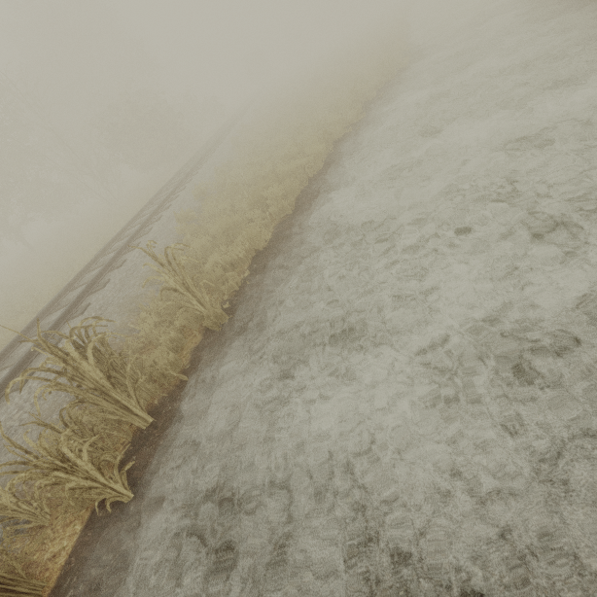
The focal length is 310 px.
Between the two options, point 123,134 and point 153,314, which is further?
point 123,134

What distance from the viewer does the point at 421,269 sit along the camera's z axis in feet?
14.6

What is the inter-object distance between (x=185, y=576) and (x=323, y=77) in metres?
27.8

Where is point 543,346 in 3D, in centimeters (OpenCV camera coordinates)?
(233, 46, 297)

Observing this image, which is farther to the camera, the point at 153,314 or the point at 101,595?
the point at 153,314

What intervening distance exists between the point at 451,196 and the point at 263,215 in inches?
172

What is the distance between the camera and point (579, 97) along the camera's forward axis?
226 inches

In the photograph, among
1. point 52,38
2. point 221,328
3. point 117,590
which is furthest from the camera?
point 52,38

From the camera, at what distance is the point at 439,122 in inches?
315

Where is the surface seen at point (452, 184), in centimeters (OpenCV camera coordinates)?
(281, -208, 566)

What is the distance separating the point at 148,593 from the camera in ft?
9.64

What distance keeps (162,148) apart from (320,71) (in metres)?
14.1

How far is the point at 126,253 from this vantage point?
9.57 m

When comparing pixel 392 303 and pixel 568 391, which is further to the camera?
pixel 392 303

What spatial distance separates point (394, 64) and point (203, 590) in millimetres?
19297

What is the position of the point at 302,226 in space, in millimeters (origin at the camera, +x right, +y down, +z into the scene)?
(98, -1648, 7043)

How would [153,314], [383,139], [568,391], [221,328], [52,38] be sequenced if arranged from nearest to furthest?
1. [568,391]
2. [221,328]
3. [153,314]
4. [383,139]
5. [52,38]

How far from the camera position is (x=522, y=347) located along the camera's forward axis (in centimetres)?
305

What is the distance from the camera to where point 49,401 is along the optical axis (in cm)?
516

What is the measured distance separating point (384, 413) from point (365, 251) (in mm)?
2948

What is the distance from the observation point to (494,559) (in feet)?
6.99

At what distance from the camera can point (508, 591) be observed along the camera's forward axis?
6.60ft

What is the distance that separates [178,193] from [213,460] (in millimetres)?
12380
